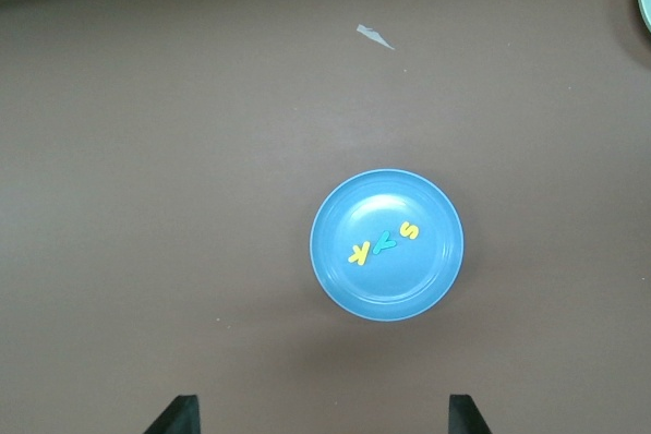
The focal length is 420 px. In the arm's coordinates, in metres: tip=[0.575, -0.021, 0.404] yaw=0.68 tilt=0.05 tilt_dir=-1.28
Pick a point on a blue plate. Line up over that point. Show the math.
Blue plate: pixel (386, 234)
Spot straight below the gripper: (351, 250)
Error right in the picture ~ 0.048 m
Error up in the picture ~ 0.019 m
Picture right, in the arm's axes = (cos(yaw), sin(yaw)) = (cos(0.68), sin(0.68)) = (0.778, 0.629)
Picture up, in the arm's axes = (-sin(yaw), cos(yaw)) = (-0.629, 0.778)
Move = error right * picture right + error up * picture up = 0.048 * (0.778, 0.629) + 0.019 * (-0.629, 0.778) = (0.025, 0.045) m
Target = tip + move = (0.575, -0.021) + (0.025, 0.045) = (0.600, 0.024) m
Length of the move = sqrt(0.025**2 + 0.045**2) = 0.051 m
Lined up already (within 0.02 m)? 0.051 >= 0.02, so no
